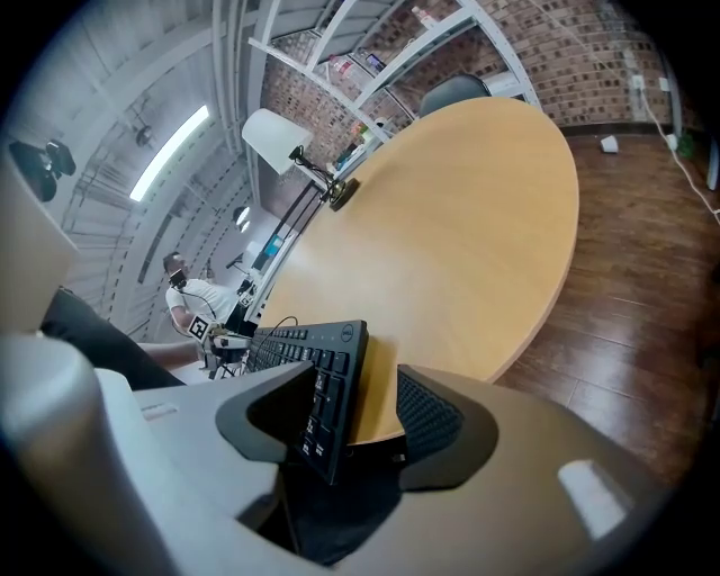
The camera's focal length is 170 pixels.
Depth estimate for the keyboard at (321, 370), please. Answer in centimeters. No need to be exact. 15
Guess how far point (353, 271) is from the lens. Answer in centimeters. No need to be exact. 24
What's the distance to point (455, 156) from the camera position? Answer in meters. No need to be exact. 0.19
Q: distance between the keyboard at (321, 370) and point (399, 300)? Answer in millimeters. 97
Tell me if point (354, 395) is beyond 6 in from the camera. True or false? False
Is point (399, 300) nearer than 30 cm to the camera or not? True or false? True
